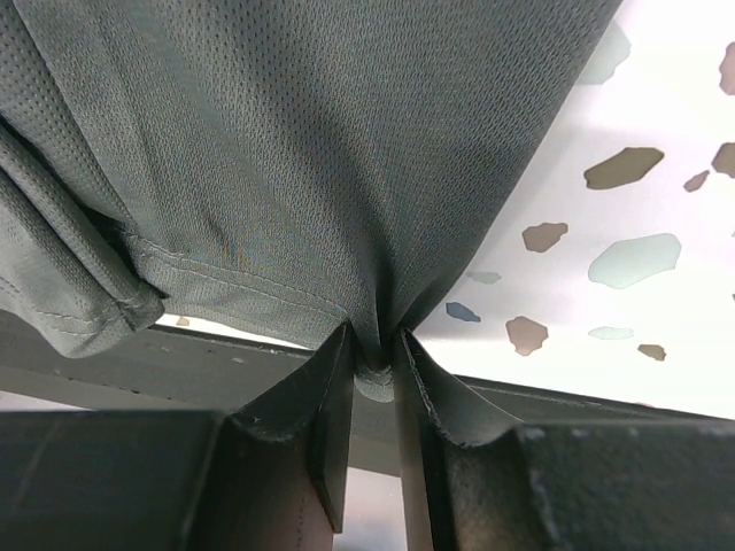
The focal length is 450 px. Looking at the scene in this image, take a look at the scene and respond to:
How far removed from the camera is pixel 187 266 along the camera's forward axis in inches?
5.36

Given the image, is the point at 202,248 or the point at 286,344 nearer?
the point at 202,248

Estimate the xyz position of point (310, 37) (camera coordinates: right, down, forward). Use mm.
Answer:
(-12, -44, 81)

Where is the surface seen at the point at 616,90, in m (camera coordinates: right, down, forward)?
(0.041, -0.033, 0.077)

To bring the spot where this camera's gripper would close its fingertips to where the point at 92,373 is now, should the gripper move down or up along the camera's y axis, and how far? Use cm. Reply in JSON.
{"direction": "down", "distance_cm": 3.0}

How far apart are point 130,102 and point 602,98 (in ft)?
0.32

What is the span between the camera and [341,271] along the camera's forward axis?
122 mm

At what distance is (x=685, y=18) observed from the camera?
68mm

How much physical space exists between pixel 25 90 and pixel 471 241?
10.2 cm

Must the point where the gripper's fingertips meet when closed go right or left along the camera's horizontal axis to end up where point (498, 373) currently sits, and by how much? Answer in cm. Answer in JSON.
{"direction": "right", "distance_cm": 4.4}

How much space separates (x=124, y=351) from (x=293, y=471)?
19.4 cm

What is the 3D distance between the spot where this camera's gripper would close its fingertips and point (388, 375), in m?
0.01

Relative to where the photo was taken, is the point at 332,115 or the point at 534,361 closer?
the point at 332,115

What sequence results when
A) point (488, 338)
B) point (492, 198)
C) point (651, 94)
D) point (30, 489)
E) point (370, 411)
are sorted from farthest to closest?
point (370, 411), point (488, 338), point (492, 198), point (651, 94), point (30, 489)

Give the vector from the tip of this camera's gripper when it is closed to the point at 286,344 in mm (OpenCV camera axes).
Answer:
(-33, 6, 23)

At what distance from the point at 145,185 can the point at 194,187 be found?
0.01 metres

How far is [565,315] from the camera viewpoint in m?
0.13

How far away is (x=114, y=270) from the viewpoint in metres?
0.13

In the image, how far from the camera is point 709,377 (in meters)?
0.13

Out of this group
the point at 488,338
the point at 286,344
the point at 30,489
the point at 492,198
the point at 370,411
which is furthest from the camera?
the point at 370,411

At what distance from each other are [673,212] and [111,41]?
12.0cm

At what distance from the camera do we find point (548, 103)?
8.0 centimetres

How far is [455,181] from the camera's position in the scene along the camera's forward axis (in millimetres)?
96

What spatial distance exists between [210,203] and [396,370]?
0.218ft

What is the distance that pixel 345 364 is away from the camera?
4.27 inches

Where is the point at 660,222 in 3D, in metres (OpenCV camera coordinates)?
(0.061, -0.013, 0.096)

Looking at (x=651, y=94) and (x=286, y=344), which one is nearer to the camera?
(x=651, y=94)
